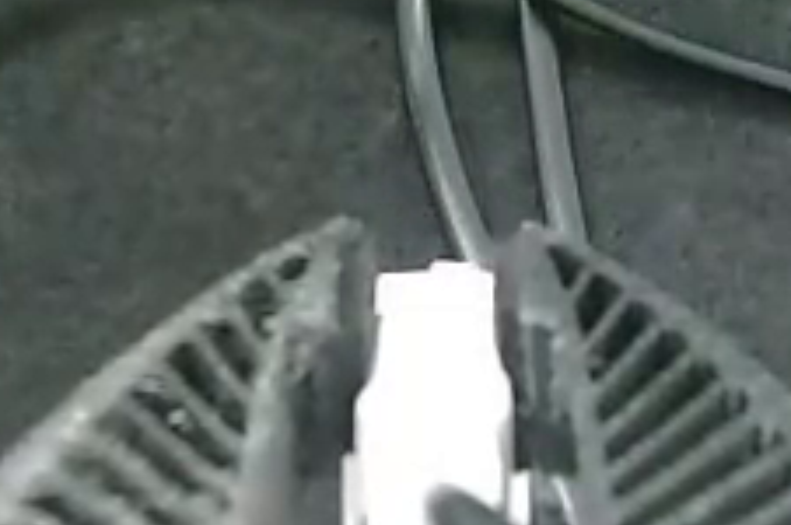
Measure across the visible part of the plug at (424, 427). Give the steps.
True size: about 1.1 cm
Endpoints: (356, 415), (504, 441)
Size in pixels = sqrt((504 - 356)^2 + (441 - 415)^2) = 150 px
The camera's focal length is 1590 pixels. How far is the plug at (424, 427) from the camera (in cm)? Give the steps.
Distance from the camera = focal length * true size / size in pixels = 1590 * 1.1 / 150 = 11.7 cm
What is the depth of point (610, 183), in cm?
19.8
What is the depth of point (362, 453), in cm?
11.8
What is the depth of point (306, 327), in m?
0.116
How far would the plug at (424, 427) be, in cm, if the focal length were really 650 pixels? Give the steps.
Distance from the camera = focal length * true size / size in pixels = 650 * 1.1 / 150 = 4.8 cm
